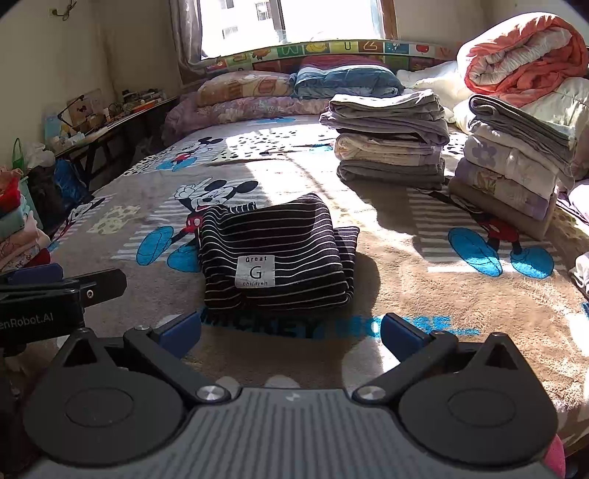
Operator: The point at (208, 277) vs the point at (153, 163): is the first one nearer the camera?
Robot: yes
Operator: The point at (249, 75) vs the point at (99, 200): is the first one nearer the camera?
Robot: no
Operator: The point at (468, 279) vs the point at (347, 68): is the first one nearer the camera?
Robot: yes
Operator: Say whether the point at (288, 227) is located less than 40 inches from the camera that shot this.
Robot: yes
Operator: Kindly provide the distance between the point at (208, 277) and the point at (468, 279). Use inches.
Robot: 14.6 inches
